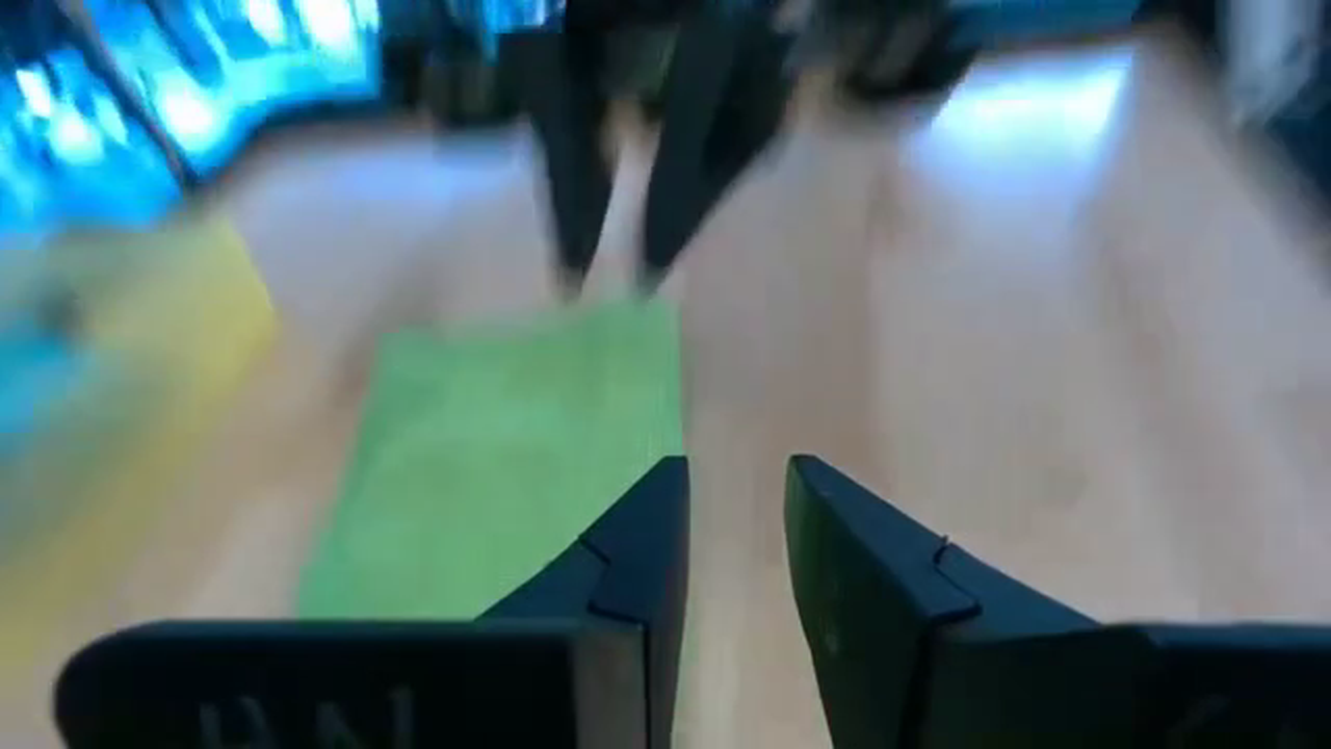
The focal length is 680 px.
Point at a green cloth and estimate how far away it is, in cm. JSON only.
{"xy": [520, 419], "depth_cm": 31.9}
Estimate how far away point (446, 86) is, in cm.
23.7
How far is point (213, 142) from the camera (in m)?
0.62
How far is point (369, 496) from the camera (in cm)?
30.5
